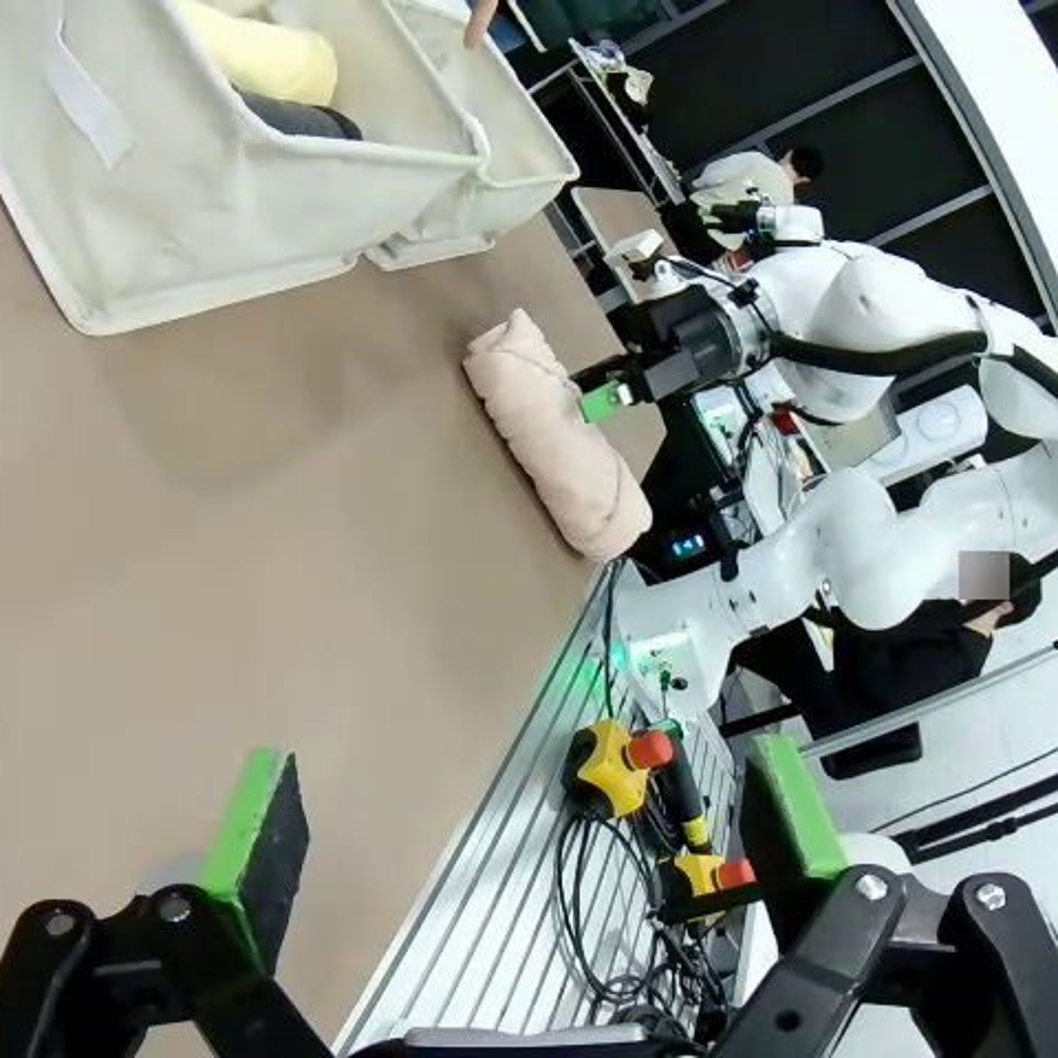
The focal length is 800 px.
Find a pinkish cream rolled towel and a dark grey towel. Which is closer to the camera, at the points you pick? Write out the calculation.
Pinkish cream rolled towel: pixel (558, 430), depth ≈ 62.6 cm
Dark grey towel: pixel (309, 115), depth ≈ 44.0 cm
Compare the depths: 44.0 < 62.6
Answer: dark grey towel
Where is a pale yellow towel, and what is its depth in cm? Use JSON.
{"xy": [261, 45], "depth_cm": 43.3}
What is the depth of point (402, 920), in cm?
34.9
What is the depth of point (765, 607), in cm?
96.3
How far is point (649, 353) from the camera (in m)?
0.644
